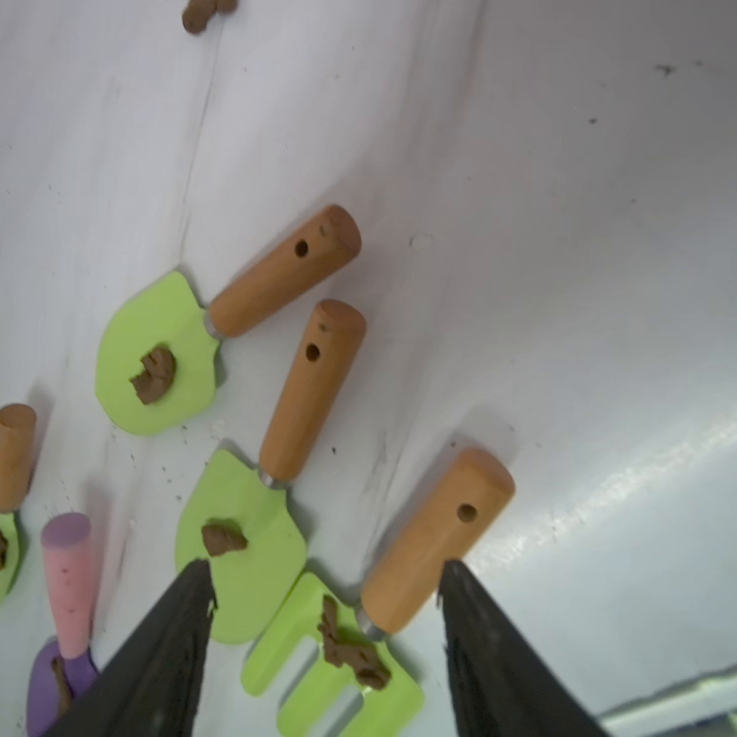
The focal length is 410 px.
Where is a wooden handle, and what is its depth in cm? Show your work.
Location: (320, 247)
Edge pixels: (269, 254), (301, 294)
Size in pixels = √((301 - 269)² + (294 - 254)²) = 51 px
Physical size ≈ 2.0 cm
Depth = focal length × physical size / size in pixels = 410 × 2.0 / 51 = 16.1 cm
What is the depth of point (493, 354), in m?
0.17
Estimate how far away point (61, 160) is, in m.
0.26
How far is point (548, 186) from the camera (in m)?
0.15
